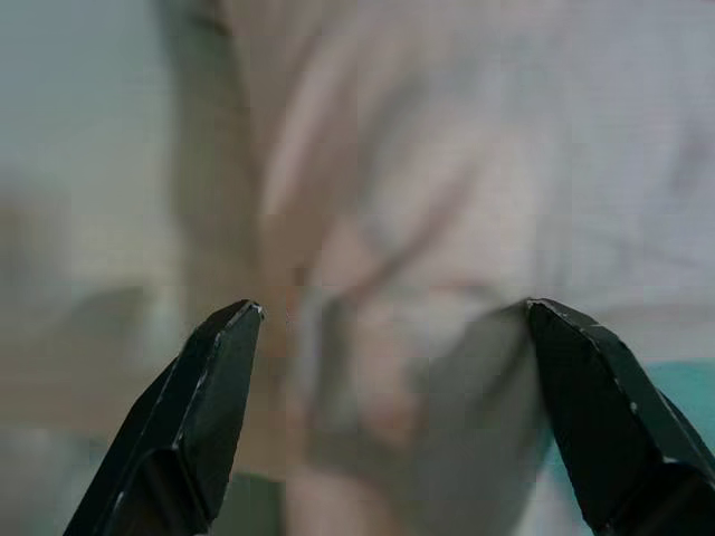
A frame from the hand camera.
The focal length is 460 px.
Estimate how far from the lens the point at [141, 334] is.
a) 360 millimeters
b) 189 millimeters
b) 189 millimeters
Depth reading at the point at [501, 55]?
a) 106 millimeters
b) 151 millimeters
a) 106 millimeters
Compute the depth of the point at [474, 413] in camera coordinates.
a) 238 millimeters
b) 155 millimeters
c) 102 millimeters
c) 102 millimeters
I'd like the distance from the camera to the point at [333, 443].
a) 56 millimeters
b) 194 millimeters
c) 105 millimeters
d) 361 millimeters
c) 105 millimeters
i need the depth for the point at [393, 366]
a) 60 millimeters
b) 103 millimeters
b) 103 millimeters
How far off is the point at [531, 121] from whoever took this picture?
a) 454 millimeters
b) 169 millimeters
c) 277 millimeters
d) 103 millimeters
d) 103 millimeters
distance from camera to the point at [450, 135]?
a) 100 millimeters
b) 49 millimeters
a) 100 millimeters
